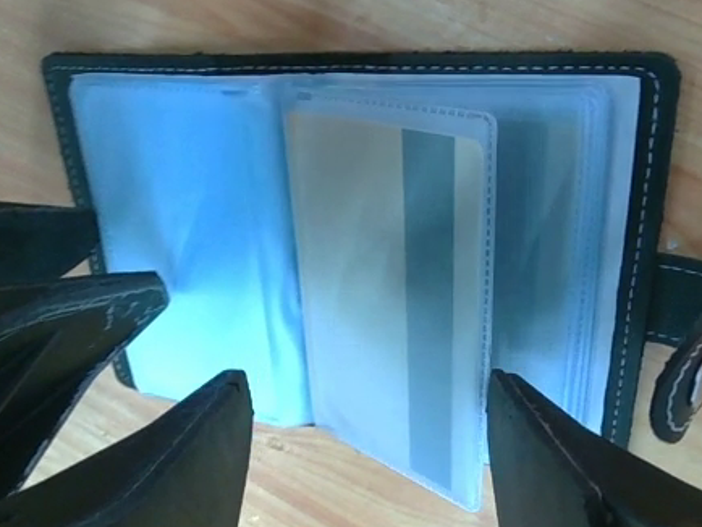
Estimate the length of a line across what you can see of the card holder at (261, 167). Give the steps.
Actual size ≈ 9.9 cm
Edges: (393, 54), (395, 467)
Size in pixels = √((395 − 393)² + (467 − 54)²) = 413 px
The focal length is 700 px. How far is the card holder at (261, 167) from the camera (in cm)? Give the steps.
Distance from the camera = focal length × actual size / size in pixels = 700 × 9.9 / 413 = 16.8 cm
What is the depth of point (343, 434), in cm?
18.7
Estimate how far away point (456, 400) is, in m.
0.153
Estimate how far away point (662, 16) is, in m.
0.130
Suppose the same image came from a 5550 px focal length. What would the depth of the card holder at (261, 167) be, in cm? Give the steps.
Distance from the camera = focal length × actual size / size in pixels = 5550 × 9.9 / 413 = 133.0 cm
